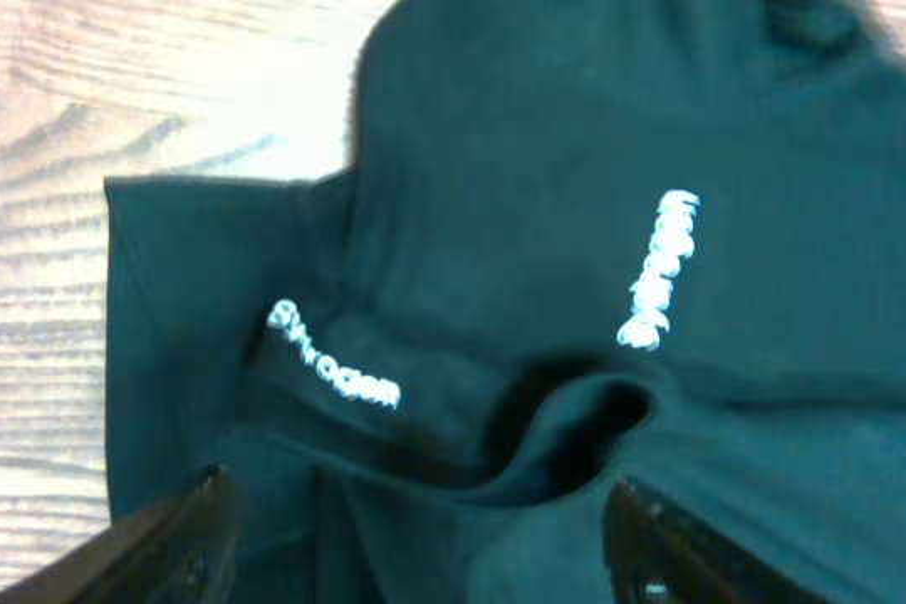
The horizontal offset in the image from the tool tip to the fabric at (608, 284) is 7.2 centimetres to the right.
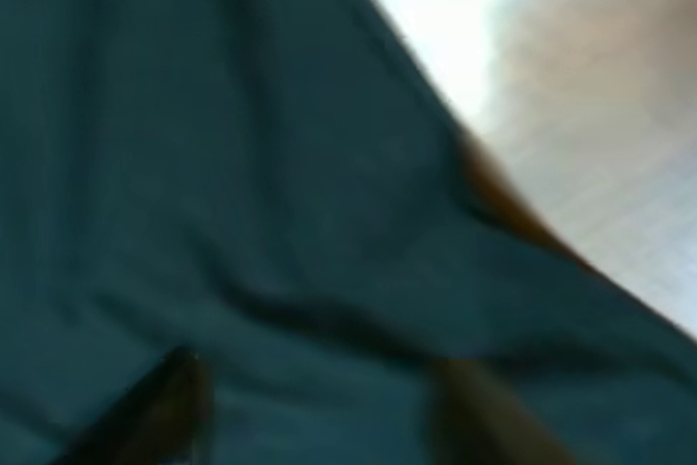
The horizontal offset in the image from the tool tip to the black fabric at (145, 169) is 7.6 centimetres to the left.
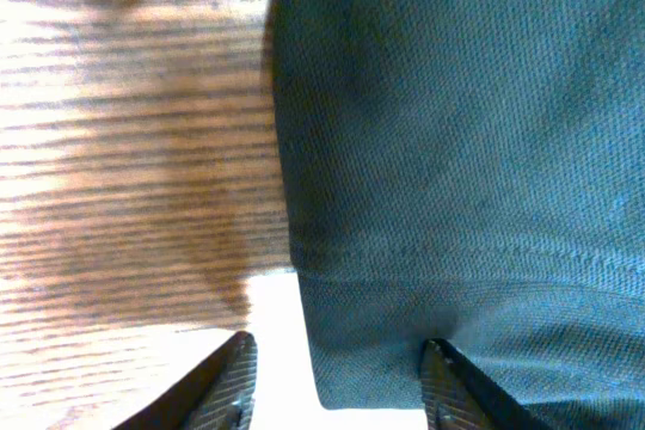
The horizontal offset in the image from the tool tip to the dark fabric at (502, 126) is 3.3 centimetres to the right.
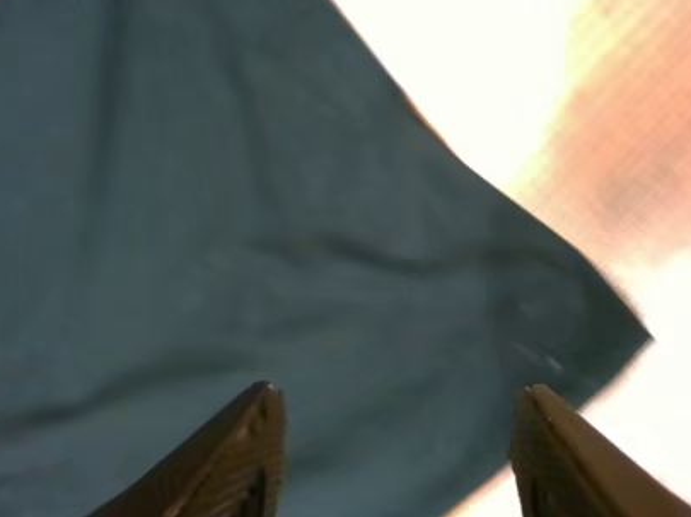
The horizontal offset in the image from the tool tip to the black fabric at (174, 219) is 13.1 centimetres to the left.
